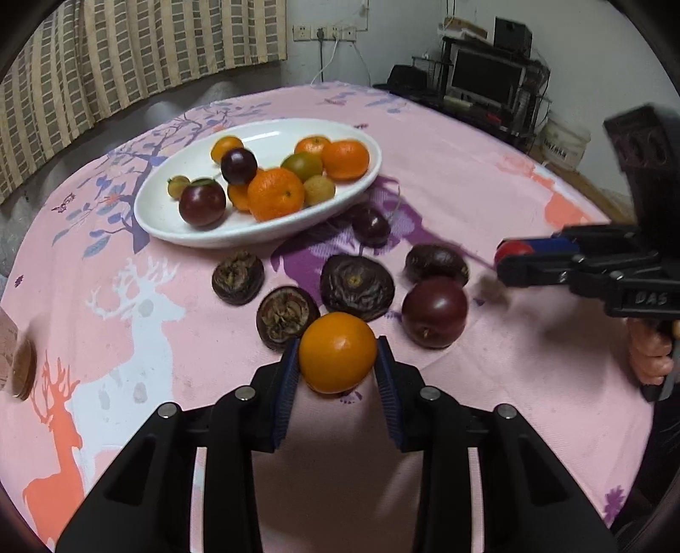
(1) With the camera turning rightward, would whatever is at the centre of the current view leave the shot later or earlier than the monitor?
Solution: earlier
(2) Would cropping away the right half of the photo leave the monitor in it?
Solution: no
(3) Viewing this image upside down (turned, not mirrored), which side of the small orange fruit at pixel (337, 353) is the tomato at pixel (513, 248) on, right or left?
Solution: left
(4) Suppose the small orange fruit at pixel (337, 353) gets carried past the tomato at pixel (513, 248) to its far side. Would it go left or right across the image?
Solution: right
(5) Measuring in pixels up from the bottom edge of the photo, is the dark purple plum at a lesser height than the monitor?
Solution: yes
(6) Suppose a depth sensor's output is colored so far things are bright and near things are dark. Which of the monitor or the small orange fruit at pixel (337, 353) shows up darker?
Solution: the small orange fruit
